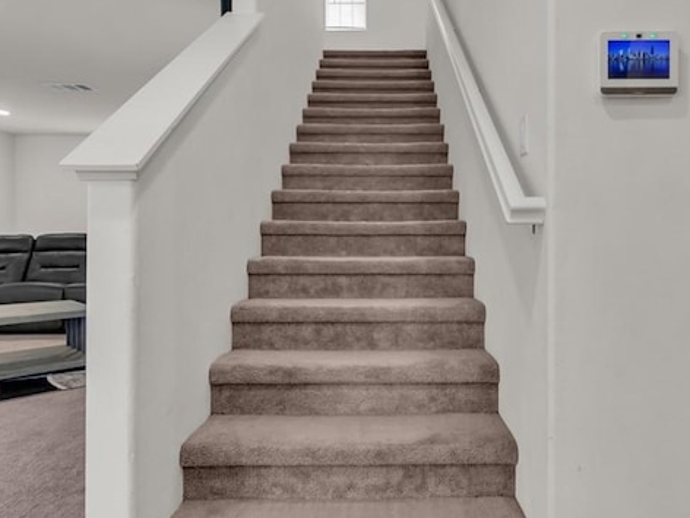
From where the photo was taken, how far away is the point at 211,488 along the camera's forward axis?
149 centimetres

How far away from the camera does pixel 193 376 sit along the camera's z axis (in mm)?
1587

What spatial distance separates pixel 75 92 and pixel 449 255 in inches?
229

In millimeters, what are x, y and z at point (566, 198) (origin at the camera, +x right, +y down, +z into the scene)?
(545, -149, 1171)

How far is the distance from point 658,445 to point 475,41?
5.37ft

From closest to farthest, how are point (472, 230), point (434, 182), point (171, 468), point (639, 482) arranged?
point (639, 482)
point (171, 468)
point (472, 230)
point (434, 182)

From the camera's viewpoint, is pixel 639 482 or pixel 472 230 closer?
pixel 639 482

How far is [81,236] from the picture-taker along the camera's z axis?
5.93 metres

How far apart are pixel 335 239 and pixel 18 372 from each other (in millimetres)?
2741

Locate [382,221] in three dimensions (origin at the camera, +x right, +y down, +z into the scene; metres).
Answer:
(0.20, -0.19, 2.54)

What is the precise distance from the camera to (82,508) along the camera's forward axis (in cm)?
193

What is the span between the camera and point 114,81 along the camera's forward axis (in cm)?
588

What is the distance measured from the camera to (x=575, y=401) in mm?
1159

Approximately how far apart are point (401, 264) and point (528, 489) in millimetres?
1050

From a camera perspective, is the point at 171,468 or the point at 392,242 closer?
the point at 171,468

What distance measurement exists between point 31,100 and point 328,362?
6610 mm

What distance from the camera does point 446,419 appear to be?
5.26ft

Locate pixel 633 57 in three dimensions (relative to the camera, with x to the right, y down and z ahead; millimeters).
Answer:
(696, -484, 1140)

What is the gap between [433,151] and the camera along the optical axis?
115 inches

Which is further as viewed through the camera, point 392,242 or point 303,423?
point 392,242

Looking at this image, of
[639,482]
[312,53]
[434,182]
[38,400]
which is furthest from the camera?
[312,53]

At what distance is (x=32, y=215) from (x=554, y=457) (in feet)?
29.8

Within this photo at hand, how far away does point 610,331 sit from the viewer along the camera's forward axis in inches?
45.4
